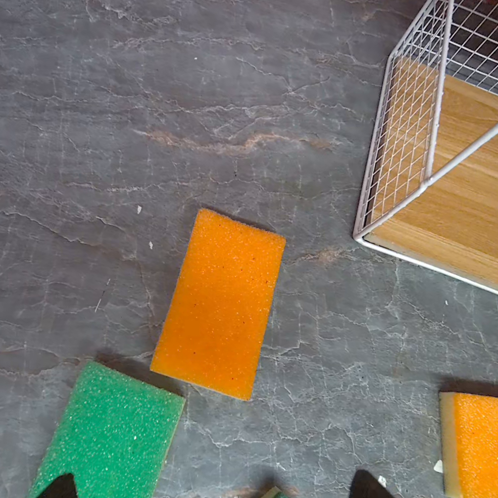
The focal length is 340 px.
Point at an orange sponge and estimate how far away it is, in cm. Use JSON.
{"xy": [207, 351], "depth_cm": 23.1}
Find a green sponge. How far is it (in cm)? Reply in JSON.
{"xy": [113, 437], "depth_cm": 21.0}
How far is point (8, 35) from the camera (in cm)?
29.0
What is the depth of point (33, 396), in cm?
22.7
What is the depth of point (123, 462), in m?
0.21
